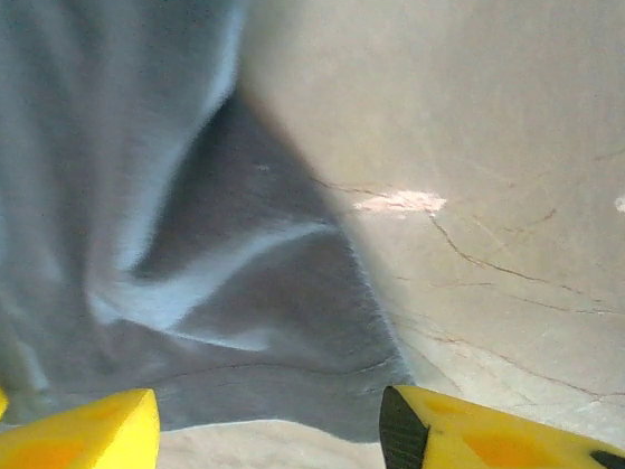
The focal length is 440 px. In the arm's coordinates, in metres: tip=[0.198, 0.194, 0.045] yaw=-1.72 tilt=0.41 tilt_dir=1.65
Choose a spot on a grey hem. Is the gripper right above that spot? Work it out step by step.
Grey hem: at (278, 390)
Going straight down, the gripper lands at: (316, 312)
Gap right in the image ≈ -0.012 m
Gap up in the image ≈ -0.038 m
Image right, in the arm's axes = (cos(yaw), sin(yaw)) = (cos(-1.72), sin(-1.72)) = (-0.149, -0.989)
Image up, in the arm's axes = (-sin(yaw), cos(yaw)) = (0.989, -0.149)
Move = gap right × image right + gap up × image up = -0.012 × (-0.149, -0.989) + (-0.038) × (0.989, -0.149) = (-0.036, 0.018) m
Goal = tip + move = (0.198, 0.194) + (-0.036, 0.018) = (0.162, 0.212) m
Distance to move = √((-0.036)² + 0.018²) = 0.040 m
Lined up (within 0.02 m)? 0.040 ≥ 0.02, so no
